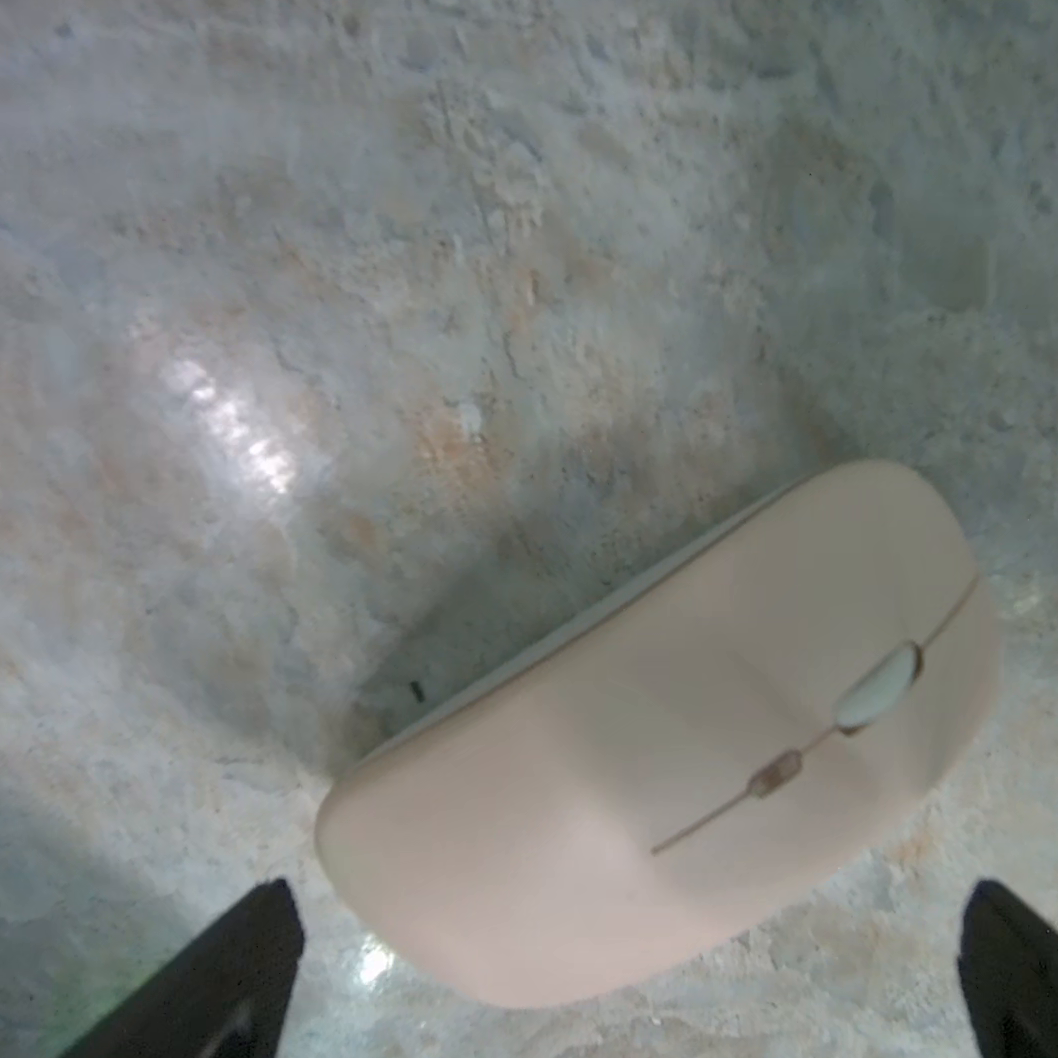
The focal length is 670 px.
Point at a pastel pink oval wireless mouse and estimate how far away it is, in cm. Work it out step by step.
Position in the image: (667, 745)
Edges: (393, 948), (978, 571)
Size in pixels = sqrt((978 - 393)**2 + (948 - 571)**2) = 696 px
Physical size ~ 10.7 cm
Depth = focal length * physical size / size in pixels = 670 * 10.7 / 696 = 10.3 cm
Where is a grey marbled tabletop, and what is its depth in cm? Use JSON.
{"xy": [93, 277], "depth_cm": 8.5}
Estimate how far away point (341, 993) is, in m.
0.131
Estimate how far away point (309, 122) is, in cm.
8.3
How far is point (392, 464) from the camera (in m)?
0.098
